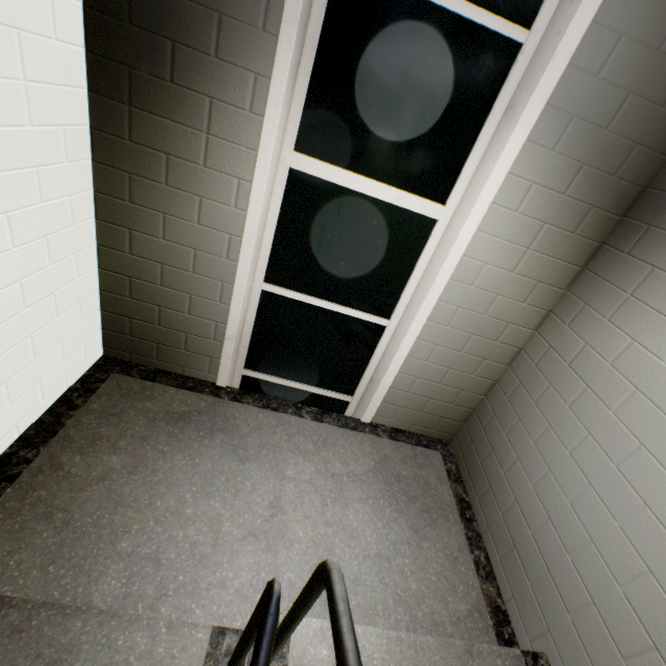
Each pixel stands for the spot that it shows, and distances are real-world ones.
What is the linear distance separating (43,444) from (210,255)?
1.46m

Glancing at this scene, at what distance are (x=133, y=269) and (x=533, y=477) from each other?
2.89 metres

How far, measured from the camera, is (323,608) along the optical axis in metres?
1.71

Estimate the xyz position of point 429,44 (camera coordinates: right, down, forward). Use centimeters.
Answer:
(50, -149, 171)

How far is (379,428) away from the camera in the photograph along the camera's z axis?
2.89 meters

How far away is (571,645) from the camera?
159cm

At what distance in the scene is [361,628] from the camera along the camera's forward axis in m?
1.54

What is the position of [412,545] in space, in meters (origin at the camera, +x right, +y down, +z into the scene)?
(0.51, 1.36, 2.12)

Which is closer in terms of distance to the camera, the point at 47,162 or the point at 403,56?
the point at 47,162

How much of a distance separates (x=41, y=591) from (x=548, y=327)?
3.09 meters

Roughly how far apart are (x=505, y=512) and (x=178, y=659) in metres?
1.97

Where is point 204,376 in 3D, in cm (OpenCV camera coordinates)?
(-104, 35, 269)

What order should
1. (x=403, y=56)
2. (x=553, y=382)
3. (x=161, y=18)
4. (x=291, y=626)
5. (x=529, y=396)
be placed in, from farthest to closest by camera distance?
(x=529, y=396), (x=553, y=382), (x=403, y=56), (x=161, y=18), (x=291, y=626)

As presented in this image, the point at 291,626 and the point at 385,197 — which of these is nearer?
the point at 291,626

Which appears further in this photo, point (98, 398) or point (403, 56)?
point (98, 398)

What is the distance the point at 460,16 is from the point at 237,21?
1088 mm

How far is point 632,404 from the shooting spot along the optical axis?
1630mm

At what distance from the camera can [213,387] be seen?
105 inches

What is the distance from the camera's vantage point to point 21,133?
1409mm

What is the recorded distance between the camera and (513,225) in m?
2.01

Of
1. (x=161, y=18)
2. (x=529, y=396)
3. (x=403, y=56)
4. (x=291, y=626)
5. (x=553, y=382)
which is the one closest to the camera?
(x=291, y=626)

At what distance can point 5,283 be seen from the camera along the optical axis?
1543 mm

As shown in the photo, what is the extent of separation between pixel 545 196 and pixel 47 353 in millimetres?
3043
